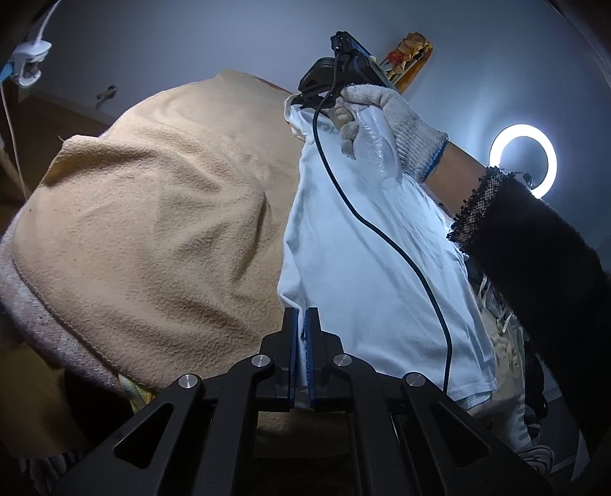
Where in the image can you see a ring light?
(523, 160)

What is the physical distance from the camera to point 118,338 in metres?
0.077

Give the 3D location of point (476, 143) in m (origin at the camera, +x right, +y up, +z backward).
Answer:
(0.480, 0.300, -0.460)

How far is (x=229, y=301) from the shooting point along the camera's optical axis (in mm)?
122

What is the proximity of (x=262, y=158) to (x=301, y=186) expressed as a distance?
5.1cm

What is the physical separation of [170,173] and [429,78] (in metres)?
0.578

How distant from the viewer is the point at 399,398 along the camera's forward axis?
6.1 cm

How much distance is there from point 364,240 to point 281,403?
0.190 metres

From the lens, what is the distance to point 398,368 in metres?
0.156

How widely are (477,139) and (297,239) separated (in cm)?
63.0

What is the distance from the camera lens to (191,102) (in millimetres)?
217

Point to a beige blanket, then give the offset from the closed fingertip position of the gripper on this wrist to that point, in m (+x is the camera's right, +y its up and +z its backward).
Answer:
[160, 229], offset (-0.083, 0.048, 0.011)

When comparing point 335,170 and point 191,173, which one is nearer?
point 191,173

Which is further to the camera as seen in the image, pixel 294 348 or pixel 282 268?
pixel 282 268

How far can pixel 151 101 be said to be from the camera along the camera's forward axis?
0.176 meters

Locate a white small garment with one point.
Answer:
(367, 267)

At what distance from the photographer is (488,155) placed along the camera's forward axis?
0.468 m

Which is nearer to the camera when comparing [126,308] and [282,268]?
[126,308]

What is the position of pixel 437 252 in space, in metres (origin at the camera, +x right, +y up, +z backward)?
(0.226, 0.000, -0.345)

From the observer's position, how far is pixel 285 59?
399 millimetres
